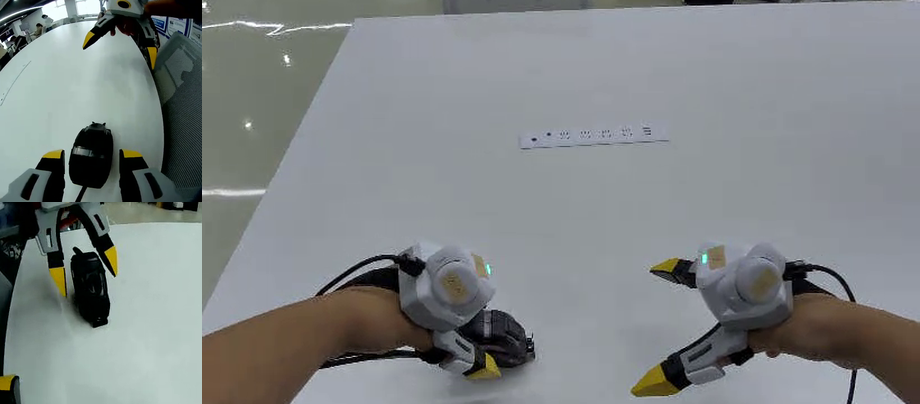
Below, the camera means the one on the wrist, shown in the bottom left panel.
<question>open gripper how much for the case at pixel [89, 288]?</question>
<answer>It's about 4.7 cm across.</answer>
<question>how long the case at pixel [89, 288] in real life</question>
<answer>around 11.0 cm</answer>
